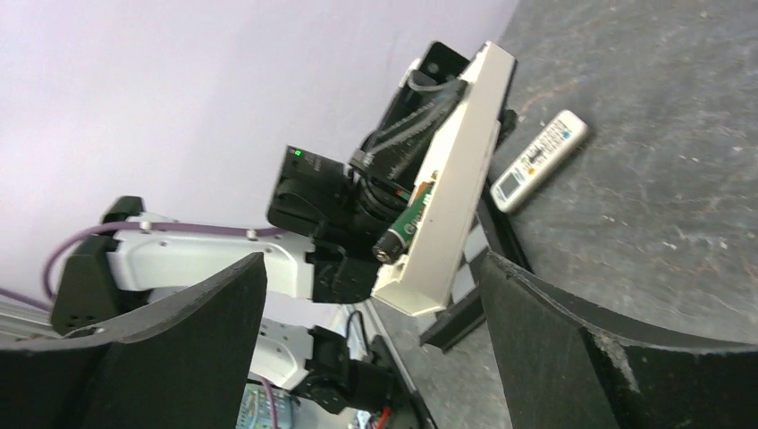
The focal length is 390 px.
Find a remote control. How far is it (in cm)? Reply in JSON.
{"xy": [561, 136], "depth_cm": 42.0}
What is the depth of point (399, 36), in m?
0.716
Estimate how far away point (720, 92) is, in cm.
31.2
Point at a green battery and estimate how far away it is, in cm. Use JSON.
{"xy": [393, 243], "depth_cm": 15.4}
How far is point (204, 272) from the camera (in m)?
0.358
